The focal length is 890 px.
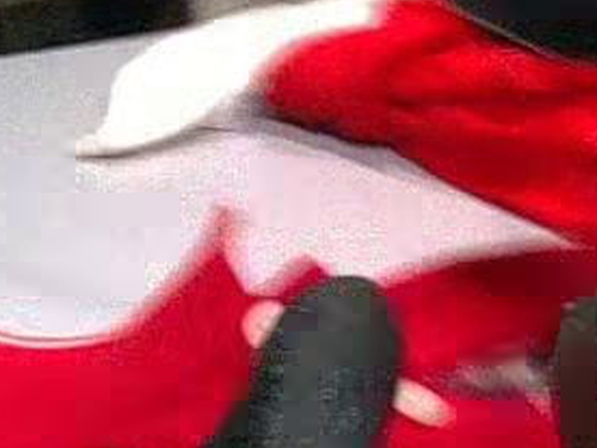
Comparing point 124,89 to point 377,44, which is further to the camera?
point 124,89

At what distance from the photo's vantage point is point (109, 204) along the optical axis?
0.43m

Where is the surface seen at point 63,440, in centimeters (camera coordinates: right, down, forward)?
(-5.6, 5.2, 21.5)

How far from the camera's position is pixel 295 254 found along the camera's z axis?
0.37m

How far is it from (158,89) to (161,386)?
1.179 ft

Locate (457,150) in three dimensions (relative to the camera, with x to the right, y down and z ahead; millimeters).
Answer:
(75, -35, 415)

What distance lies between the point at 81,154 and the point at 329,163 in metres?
0.14

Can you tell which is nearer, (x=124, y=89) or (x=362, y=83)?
(x=362, y=83)

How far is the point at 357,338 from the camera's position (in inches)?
3.33

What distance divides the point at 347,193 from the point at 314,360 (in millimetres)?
341

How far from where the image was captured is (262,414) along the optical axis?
7.1 cm

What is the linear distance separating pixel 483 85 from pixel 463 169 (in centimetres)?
4.2

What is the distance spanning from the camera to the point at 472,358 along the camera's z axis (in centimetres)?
24.5

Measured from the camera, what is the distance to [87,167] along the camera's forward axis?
0.48m

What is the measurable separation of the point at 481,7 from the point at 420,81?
0.884 ft

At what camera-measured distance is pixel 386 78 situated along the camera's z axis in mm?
454

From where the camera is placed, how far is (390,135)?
1.490 ft

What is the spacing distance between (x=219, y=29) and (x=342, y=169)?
0.19 m

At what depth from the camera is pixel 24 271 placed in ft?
1.20

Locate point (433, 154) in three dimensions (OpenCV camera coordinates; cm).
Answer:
(6.6, -3.4, 42.7)
